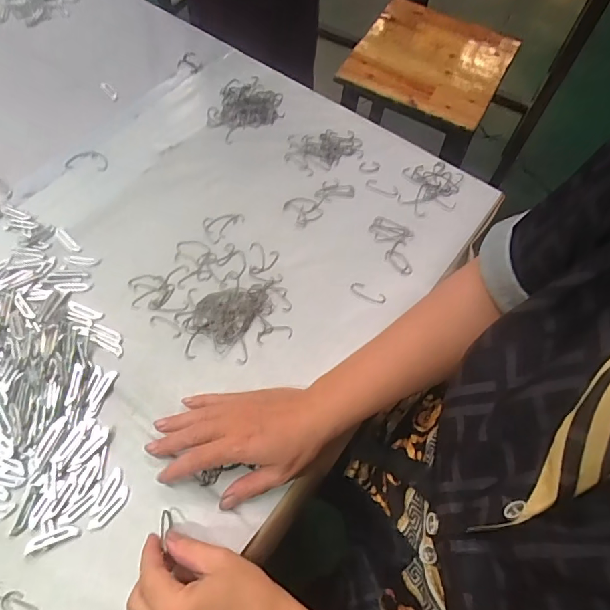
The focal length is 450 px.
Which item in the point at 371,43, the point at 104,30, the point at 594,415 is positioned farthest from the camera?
the point at 371,43

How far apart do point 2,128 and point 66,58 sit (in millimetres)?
157

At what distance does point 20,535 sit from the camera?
37.5cm

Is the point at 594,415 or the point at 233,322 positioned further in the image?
the point at 233,322

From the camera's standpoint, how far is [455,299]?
392 mm

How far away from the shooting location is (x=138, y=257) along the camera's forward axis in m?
0.502

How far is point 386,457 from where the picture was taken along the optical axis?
0.432m

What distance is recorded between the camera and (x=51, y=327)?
17.71 inches

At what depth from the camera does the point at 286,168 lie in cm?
57.8

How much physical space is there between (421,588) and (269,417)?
7.00 inches

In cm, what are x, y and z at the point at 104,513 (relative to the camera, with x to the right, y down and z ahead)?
(-17.4, 18.1, 38.7)

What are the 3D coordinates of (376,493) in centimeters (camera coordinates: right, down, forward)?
(6.8, 17.7, 42.1)

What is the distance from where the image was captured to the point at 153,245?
1.666 ft

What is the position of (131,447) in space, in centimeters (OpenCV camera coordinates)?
(-16.0, 13.2, 41.2)

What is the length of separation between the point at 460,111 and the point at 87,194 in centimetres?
66.5

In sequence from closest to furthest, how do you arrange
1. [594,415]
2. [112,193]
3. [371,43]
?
1. [594,415]
2. [112,193]
3. [371,43]

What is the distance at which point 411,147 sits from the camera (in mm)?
583

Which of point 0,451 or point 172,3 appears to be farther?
point 172,3

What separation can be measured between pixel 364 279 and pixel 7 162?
1.546 feet

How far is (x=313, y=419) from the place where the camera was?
15.09 inches

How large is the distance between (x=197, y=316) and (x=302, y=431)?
171 millimetres

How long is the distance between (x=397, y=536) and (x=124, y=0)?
809mm
